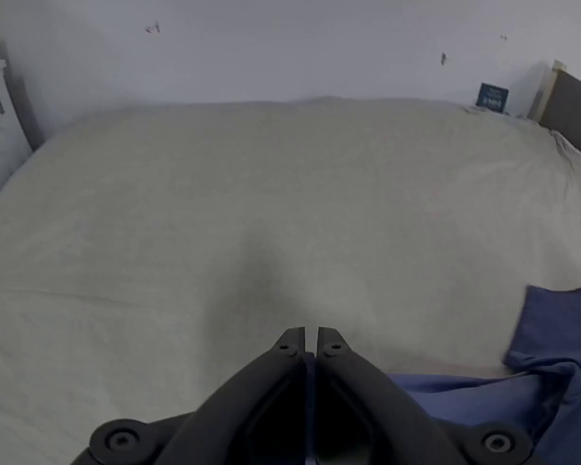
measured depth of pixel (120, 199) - 44.9 cm
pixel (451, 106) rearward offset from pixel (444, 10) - 20.2 cm
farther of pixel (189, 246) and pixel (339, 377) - pixel (189, 246)
